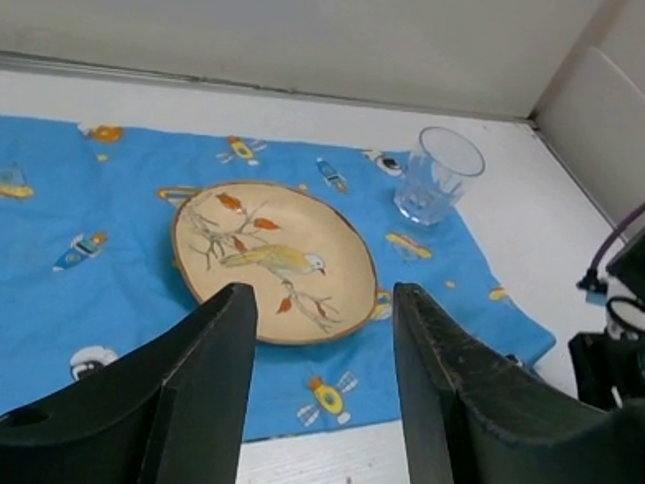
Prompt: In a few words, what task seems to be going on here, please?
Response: Probably reaching for the plate

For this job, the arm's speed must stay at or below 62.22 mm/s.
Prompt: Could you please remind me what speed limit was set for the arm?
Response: The arm's speed limit is 62.22 mm/s.

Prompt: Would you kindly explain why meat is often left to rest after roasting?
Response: Resting lets the juices settle back into the meat, so fewer run out when it is carved.

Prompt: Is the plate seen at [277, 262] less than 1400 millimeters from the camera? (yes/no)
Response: yes

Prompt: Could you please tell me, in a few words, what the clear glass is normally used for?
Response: Holding drinks

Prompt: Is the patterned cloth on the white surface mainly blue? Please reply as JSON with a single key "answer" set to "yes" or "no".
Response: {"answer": "yes"}

